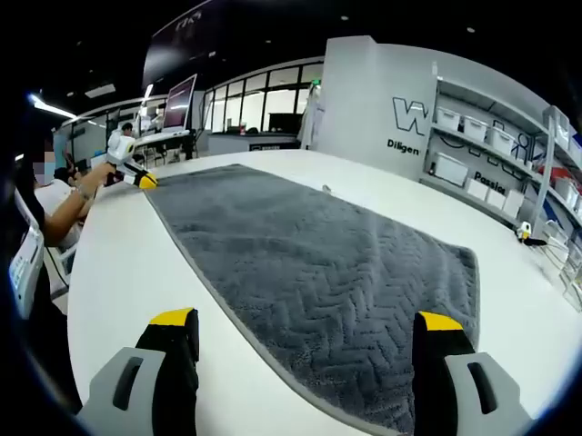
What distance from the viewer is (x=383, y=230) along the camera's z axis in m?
0.306

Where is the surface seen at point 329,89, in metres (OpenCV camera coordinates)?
(0.437, -2.099, 2.362)

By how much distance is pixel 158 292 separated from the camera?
0.147 metres

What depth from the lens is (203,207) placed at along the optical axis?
12.16 inches

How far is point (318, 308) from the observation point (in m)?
0.161

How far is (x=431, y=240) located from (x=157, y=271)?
1.401 ft

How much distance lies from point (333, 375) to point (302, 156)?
3.157ft

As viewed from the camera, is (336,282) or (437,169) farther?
(437,169)

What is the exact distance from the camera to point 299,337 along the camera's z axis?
0.438 feet

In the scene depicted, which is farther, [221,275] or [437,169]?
[437,169]

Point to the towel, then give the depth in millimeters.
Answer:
(309, 263), 214 millimeters

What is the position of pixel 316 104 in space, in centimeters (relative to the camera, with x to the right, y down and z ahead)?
(21.8, -176.6, 237.2)

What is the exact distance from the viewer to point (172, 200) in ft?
1.066

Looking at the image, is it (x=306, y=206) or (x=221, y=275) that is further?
(x=306, y=206)

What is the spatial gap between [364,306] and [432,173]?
7.396 feet

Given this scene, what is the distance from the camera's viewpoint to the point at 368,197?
0.469 metres

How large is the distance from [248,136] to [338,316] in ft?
8.223

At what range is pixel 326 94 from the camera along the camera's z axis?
2.423m

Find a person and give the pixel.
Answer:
(49, 204)
